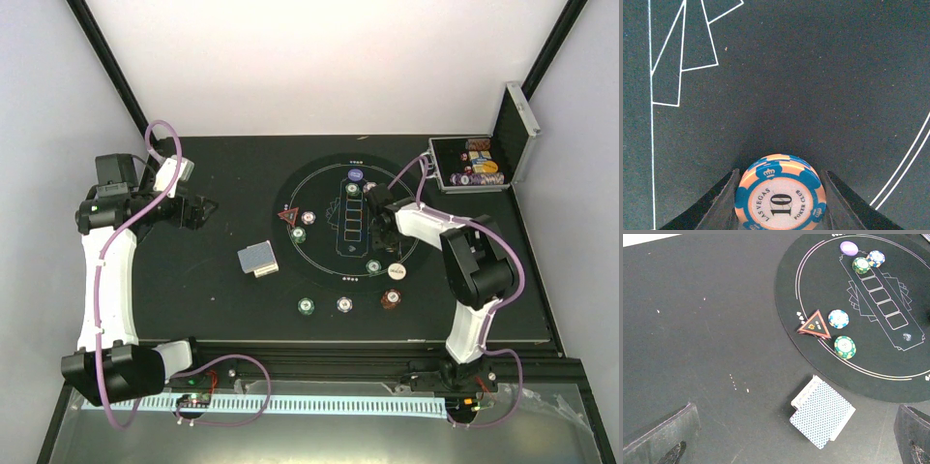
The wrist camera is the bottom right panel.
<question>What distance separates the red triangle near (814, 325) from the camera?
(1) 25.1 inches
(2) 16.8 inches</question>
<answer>2</answer>
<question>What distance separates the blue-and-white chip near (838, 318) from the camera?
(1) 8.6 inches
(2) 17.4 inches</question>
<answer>2</answer>
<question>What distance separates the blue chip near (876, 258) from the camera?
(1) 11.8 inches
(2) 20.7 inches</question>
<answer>2</answer>
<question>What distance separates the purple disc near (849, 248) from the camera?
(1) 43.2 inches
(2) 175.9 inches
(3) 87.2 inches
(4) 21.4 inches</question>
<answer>4</answer>
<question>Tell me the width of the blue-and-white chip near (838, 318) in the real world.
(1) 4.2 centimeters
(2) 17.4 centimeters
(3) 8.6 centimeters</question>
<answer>1</answer>
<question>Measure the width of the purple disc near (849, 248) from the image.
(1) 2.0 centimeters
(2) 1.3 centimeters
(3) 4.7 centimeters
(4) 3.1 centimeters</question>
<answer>3</answer>
